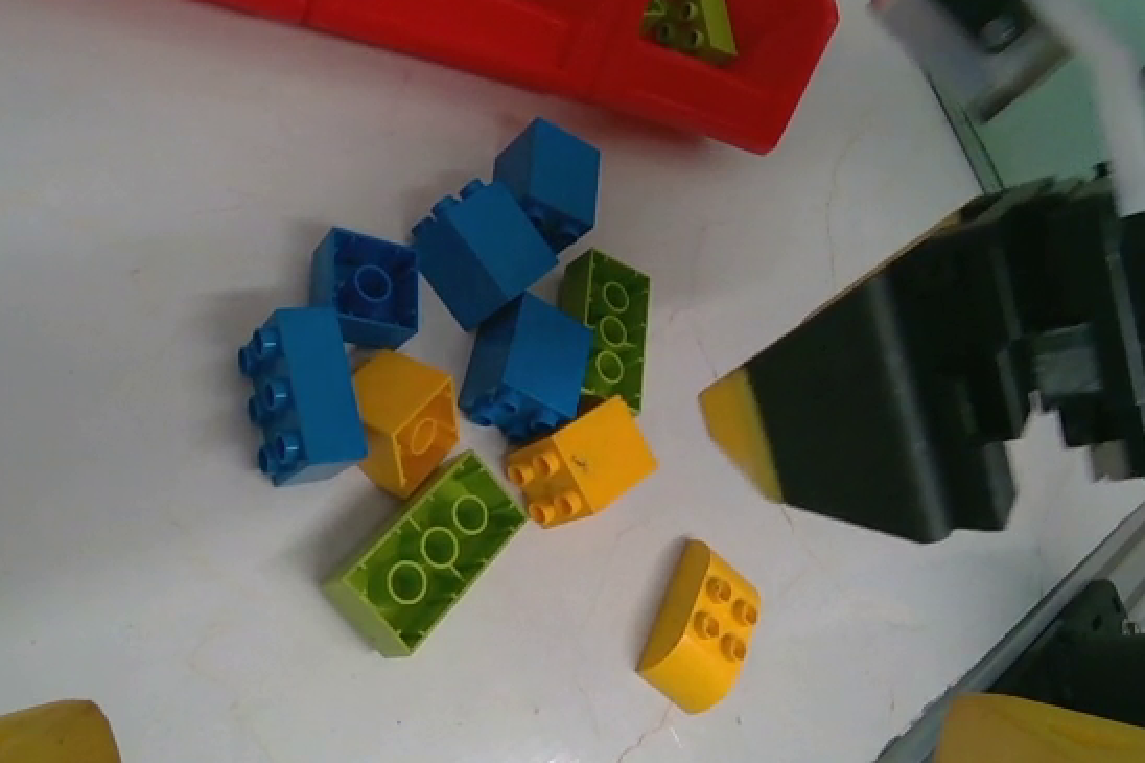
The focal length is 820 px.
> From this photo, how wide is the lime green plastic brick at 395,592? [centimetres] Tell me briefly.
Close to 3.2 cm.
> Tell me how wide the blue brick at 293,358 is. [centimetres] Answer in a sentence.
I'd estimate 3.3 cm.
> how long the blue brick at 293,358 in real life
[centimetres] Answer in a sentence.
It's about 5.0 cm long.
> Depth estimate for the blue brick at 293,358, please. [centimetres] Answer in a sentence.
I'd say 23.8 cm.
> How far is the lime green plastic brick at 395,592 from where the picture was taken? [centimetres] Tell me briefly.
Maybe 25.6 cm.
